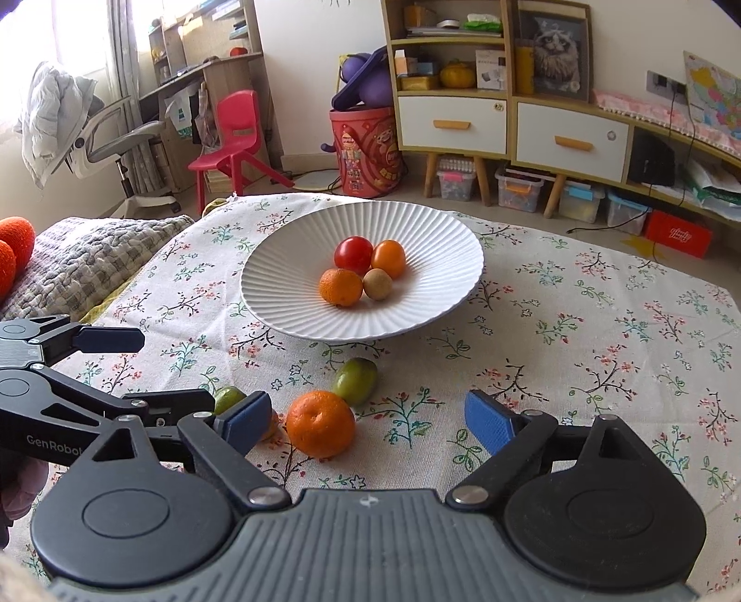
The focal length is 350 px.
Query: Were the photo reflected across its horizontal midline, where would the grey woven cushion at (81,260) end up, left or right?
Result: left
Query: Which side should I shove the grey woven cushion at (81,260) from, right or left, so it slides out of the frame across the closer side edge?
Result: right
